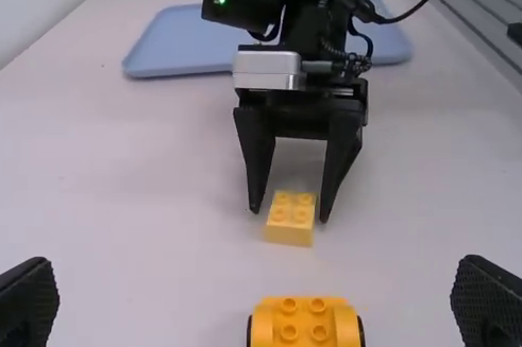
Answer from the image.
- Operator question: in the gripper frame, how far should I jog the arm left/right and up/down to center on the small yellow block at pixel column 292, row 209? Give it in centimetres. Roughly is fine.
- 3 centimetres right; 11 centimetres down
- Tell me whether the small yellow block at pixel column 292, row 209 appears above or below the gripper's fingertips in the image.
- above
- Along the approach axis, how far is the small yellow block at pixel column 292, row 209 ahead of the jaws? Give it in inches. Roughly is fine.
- 7 inches
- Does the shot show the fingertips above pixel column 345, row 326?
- yes
